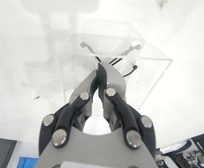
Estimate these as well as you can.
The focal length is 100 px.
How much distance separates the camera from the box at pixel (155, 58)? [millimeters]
131 mm
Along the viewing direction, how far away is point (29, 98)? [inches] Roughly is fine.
6 in
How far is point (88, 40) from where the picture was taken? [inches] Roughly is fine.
4 in
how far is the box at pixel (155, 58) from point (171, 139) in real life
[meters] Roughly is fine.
0.39 m
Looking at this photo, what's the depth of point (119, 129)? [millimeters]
68 mm
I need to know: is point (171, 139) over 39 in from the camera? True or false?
false
